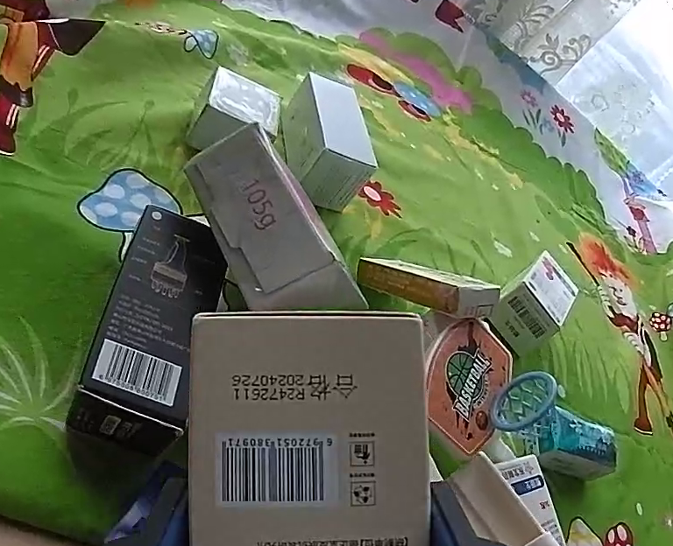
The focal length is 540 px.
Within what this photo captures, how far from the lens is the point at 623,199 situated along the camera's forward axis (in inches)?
26.72

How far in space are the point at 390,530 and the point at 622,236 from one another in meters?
0.652

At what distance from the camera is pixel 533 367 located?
13.92 inches

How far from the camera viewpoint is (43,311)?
19.2 centimetres

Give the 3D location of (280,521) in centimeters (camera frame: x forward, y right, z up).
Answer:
(9.7, -1.1, -4.8)

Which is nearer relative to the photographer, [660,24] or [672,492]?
[672,492]

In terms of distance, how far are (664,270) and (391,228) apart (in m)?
0.455

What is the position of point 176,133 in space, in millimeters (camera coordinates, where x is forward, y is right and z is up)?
(297, -91, 83)

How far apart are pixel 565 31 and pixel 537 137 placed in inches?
6.29

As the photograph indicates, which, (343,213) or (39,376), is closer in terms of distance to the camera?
(39,376)

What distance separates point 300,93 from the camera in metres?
0.342

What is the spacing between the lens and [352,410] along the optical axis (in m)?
0.108

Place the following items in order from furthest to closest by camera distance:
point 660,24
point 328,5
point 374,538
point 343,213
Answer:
point 660,24 > point 328,5 > point 343,213 > point 374,538

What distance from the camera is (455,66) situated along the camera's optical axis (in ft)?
1.953

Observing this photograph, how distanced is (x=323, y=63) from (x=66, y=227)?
30.9cm

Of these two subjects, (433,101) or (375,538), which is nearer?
(375,538)

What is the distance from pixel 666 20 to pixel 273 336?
0.744 meters

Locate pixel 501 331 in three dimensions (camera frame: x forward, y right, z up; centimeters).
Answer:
(34.9, 11.1, -3.7)

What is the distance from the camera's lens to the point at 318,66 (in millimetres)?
446

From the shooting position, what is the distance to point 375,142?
0.415 metres

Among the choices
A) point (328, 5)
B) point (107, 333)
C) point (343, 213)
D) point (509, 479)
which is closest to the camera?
point (107, 333)

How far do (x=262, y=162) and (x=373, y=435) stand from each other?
0.117 metres

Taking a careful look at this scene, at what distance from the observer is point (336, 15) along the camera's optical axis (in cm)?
52.8
